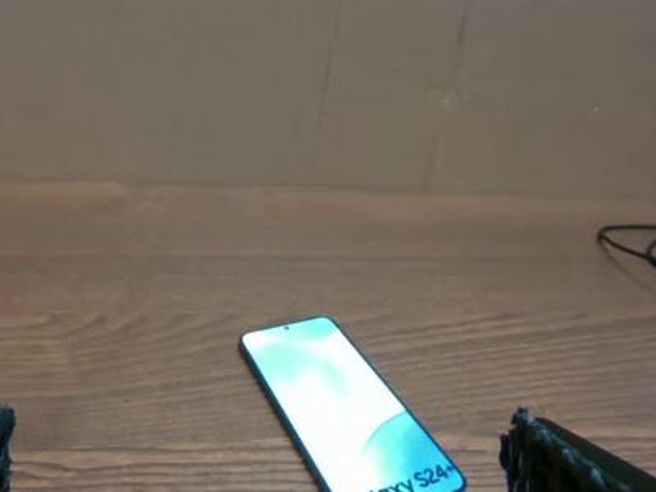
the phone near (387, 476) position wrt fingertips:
Right 66 mm, then down 157 mm, then forward 128 mm.
